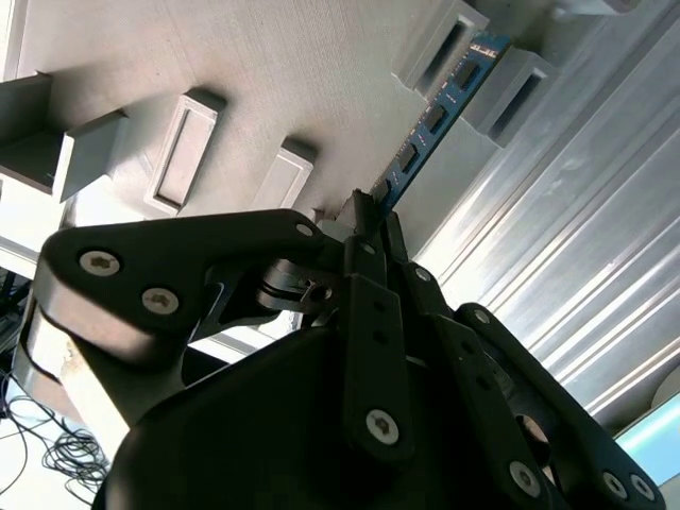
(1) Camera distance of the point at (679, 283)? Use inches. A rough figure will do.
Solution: approx. 9 in
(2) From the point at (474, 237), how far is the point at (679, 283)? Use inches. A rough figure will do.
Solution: approx. 5 in
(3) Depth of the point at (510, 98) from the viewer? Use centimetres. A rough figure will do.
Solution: approx. 17 cm
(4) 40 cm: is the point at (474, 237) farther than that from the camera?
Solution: no
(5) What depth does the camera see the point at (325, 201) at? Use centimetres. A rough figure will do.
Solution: approx. 21 cm
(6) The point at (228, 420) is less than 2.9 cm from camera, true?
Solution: no
